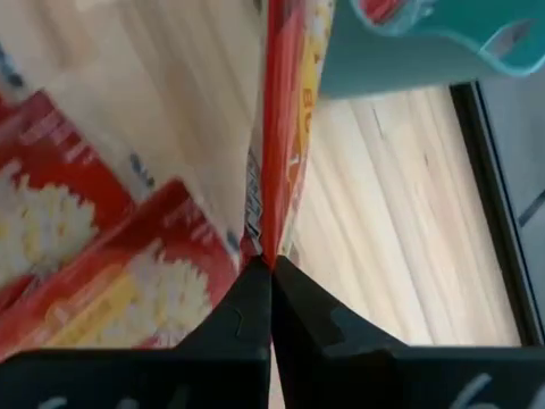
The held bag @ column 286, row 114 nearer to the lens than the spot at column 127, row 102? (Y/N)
Y

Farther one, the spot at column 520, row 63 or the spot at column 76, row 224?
I'd go with the spot at column 520, row 63.

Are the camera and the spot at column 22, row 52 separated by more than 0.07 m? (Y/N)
Y

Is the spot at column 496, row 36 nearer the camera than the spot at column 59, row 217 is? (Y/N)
N

